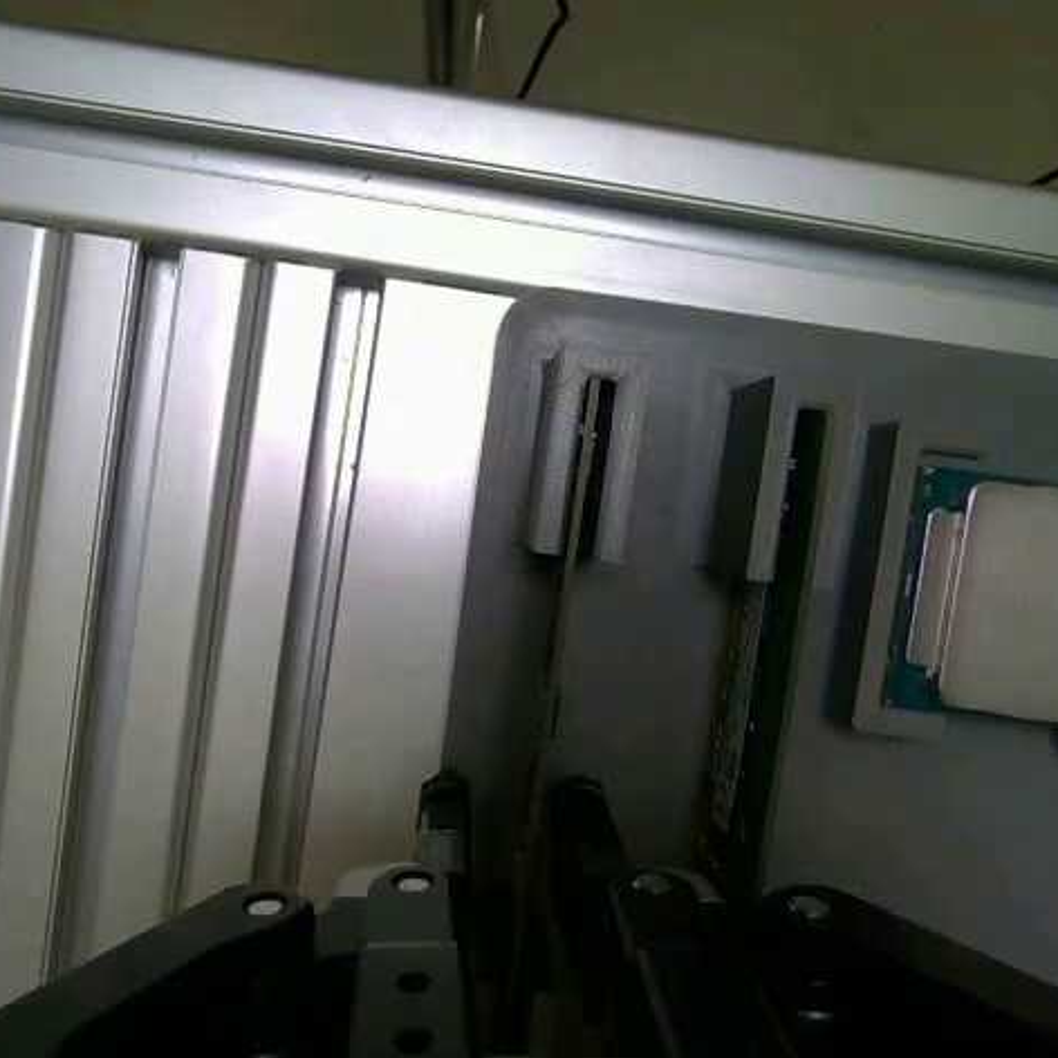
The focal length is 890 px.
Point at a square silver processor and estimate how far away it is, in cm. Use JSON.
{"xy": [1034, 610], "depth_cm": 15.7}
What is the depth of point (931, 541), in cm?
15.9
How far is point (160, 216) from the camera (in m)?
0.169
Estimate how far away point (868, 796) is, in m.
0.171
